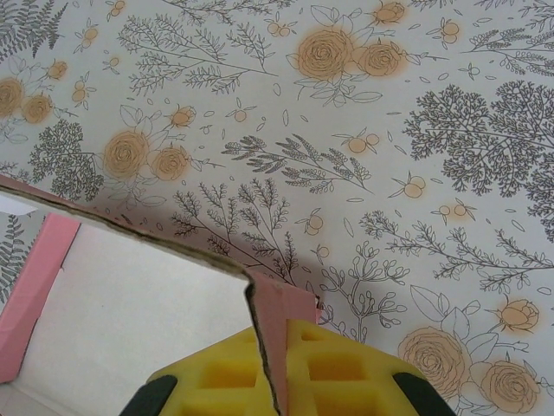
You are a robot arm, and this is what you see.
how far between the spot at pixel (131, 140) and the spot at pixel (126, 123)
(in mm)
17 millimeters
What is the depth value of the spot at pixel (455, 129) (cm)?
22.1 centimeters
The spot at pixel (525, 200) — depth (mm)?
204 millimeters
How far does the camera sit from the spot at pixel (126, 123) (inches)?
10.8 inches
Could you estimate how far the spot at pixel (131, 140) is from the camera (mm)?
270 millimeters
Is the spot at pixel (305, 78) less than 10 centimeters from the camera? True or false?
false
